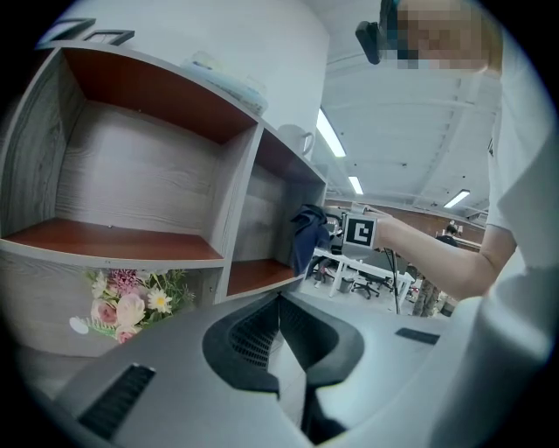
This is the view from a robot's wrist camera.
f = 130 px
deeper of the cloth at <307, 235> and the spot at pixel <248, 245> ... spot at pixel <248, 245>
